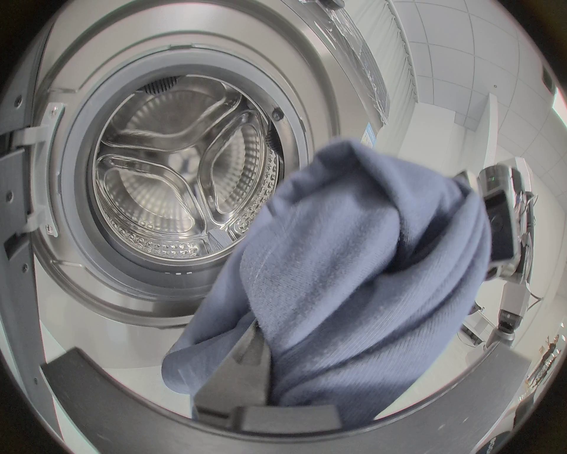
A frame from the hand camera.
<question>How far is pixel <214, 256> from where the picture was taken?</question>
<answer>0.29 meters</answer>
<question>Give me the range from the camera to pixel <209, 264>.</question>
<answer>0.28 meters</answer>
<question>Where along the depth axis is pixel <166, 291>, counting from the camera?</question>
<answer>0.18 meters</answer>
<question>Need depth of pixel <213, 191> from the camera.</question>
<answer>0.45 meters</answer>
<question>What's the camera's distance to pixel <197, 247>?</question>
<answer>0.44 meters</answer>
<question>what depth is pixel <175, 312> at</question>
<answer>0.21 meters</answer>
<question>Depth of pixel <175, 115> from the viewer?</question>
<answer>0.28 meters</answer>
